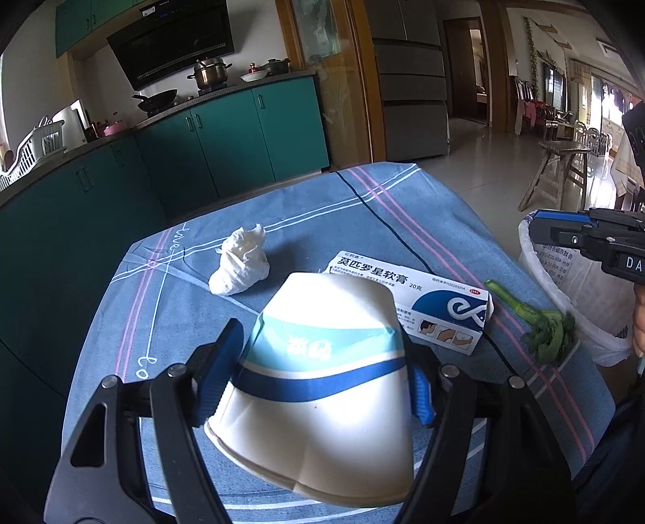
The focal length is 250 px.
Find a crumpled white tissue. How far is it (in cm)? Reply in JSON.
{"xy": [242, 266], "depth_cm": 21.3}
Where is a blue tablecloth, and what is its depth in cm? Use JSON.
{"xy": [306, 218], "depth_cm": 33.2}
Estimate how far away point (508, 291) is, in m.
0.174
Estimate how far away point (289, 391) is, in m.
0.084
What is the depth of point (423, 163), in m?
1.716
